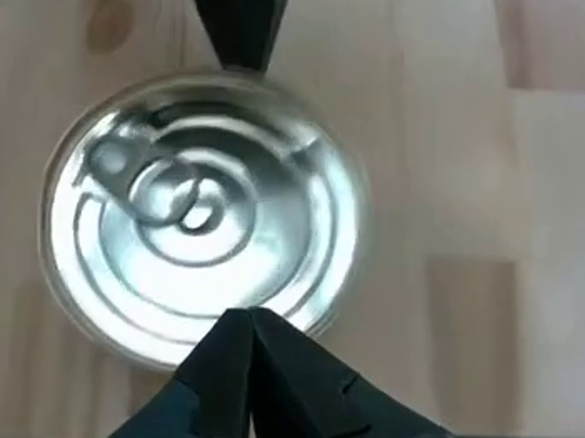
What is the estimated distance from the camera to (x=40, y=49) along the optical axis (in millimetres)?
197

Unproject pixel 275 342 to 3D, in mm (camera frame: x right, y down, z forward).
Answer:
(-3, 20, 86)

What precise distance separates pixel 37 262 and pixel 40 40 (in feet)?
0.30

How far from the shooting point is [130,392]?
15.8 centimetres

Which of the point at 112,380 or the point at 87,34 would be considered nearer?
the point at 112,380

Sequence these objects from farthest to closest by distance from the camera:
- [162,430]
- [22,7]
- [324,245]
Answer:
[22,7]
[324,245]
[162,430]

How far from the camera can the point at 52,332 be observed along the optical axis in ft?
0.52

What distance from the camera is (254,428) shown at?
0.09m

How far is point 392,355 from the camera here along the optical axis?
0.580 feet

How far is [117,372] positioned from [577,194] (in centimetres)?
17.2

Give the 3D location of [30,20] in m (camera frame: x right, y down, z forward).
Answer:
(-0.103, -0.079, 0.201)

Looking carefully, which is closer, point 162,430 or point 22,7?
point 162,430

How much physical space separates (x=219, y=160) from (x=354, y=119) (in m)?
0.08

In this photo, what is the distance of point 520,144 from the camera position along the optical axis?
216 mm

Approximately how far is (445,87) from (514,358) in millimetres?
102

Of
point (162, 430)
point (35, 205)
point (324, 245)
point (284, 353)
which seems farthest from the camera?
point (35, 205)

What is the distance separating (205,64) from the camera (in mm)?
206

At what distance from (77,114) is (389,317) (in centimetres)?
13.0

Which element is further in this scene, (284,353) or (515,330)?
(515,330)

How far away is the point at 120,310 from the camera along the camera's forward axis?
0.13 m

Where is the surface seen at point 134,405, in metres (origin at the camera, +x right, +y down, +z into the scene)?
(-0.048, 0.057, 0.157)

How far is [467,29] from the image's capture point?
233 mm

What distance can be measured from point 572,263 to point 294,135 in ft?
0.37
